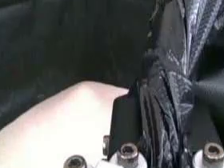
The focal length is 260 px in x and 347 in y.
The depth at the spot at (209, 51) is 120 mm.
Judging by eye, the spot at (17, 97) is 344 mm from the camera.
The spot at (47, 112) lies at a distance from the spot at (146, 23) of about 188 mm.
